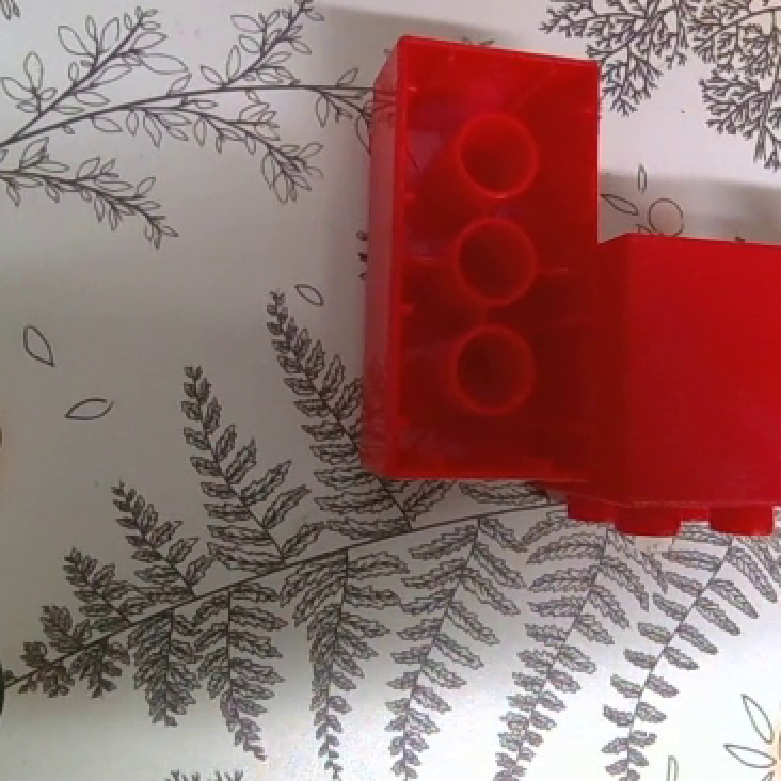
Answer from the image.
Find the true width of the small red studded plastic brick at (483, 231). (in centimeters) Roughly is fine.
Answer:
3
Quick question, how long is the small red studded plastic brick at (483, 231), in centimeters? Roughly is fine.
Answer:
6
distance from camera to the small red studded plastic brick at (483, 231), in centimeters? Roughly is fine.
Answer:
12
